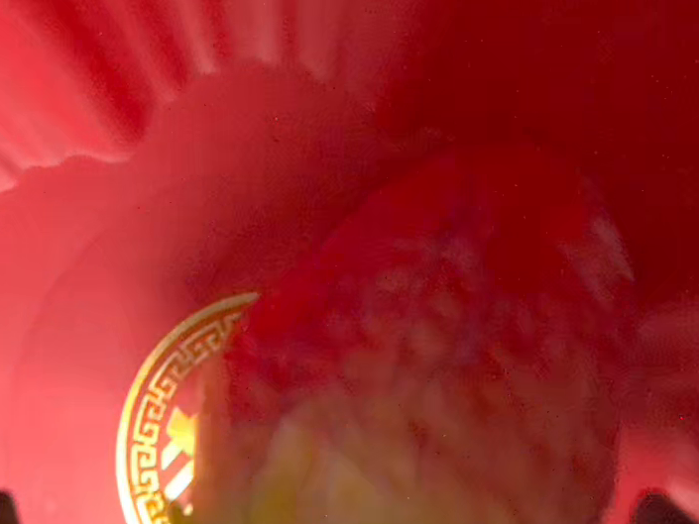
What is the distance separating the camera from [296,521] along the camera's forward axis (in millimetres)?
76

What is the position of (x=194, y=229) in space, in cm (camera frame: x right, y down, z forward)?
(-2.8, -0.6, 11.9)

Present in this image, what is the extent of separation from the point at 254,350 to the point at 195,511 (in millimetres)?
18

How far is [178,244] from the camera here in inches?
4.69

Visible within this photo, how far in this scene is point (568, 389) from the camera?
83mm

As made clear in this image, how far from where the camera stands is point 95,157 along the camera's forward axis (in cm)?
11.6

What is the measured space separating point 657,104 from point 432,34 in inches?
1.34

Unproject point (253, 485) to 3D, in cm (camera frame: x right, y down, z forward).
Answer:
(-1.1, 2.2, 7.8)

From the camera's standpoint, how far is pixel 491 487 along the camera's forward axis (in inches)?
3.02

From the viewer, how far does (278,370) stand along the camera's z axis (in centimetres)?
8.0

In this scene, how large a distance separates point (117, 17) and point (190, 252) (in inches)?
1.57

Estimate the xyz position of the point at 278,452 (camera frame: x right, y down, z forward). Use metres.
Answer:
(-0.008, 0.019, 0.077)

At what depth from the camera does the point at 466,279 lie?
3.19 inches

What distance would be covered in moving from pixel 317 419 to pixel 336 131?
5.3 cm

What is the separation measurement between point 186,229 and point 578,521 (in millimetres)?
74

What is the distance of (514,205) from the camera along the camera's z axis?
0.09m

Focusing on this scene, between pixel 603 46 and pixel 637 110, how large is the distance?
0.035 ft

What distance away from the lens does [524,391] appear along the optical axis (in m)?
0.08
